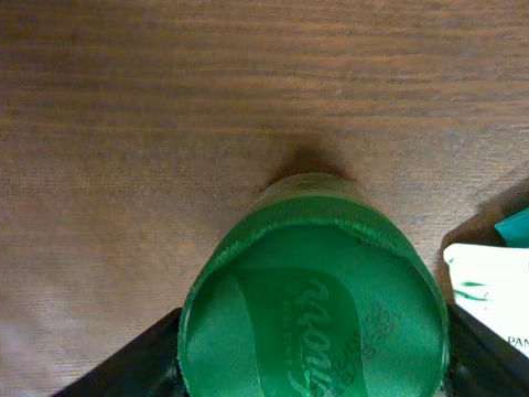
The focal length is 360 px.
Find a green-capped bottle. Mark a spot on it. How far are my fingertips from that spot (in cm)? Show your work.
Where the fingertips would meet: pixel (315, 325), depth ≈ 9.5 cm
Green-capped bottle: pixel (314, 320), depth ≈ 8.9 cm
Forward = object depth - fingertip depth = 8.9 - 9.5 = -0.6 cm
Right of the fingertips ≈ 0.0 cm
Down from the fingertips ≈ -0.4 cm
Total distance = √(forward² + right² + down²) = √((-0.6)² + 0.0² + (-0.4)²) = 0.7 cm
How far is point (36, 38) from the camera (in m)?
0.15
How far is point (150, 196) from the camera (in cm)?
16.5
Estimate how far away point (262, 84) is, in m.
0.16
